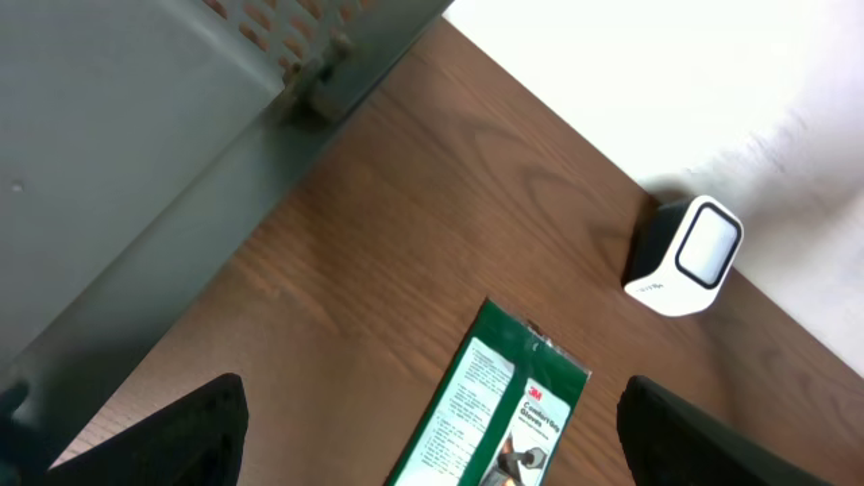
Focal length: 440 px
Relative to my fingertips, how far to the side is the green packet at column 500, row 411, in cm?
6.1 cm right
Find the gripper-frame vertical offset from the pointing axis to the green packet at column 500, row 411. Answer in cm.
24.5 cm down
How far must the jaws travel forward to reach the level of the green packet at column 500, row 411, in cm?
22.6 cm
